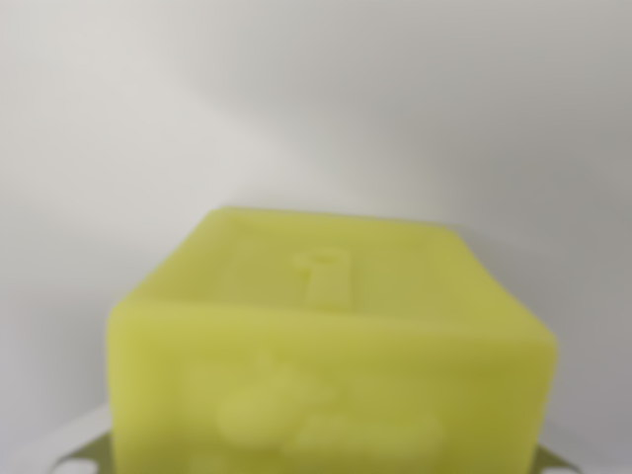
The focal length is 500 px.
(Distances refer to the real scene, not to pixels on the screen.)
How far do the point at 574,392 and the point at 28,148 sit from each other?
0.460 ft

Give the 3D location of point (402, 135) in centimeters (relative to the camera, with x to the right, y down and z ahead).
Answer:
(1.7, -2.2, 10.9)

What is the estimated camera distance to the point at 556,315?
4.67 inches

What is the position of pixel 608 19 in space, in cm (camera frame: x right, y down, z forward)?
(5.8, -4.4, 10.2)

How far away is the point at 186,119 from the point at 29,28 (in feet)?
0.122

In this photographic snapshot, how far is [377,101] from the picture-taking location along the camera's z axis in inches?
4.22

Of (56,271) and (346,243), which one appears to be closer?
(346,243)

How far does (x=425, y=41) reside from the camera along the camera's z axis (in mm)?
104

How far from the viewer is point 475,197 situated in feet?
0.367

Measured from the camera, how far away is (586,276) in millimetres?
116

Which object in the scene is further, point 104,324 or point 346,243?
point 104,324

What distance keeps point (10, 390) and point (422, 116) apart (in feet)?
0.401

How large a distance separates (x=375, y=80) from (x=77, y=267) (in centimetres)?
8.1

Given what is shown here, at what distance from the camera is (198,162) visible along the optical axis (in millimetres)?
112

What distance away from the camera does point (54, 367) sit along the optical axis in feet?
0.415

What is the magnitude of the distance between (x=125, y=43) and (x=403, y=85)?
0.194 ft

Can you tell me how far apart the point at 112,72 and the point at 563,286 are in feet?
0.365

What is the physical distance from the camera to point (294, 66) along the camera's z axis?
0.106m

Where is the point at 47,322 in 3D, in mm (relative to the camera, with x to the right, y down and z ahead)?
(-67, 21, 123)

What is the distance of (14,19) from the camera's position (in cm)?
10.5
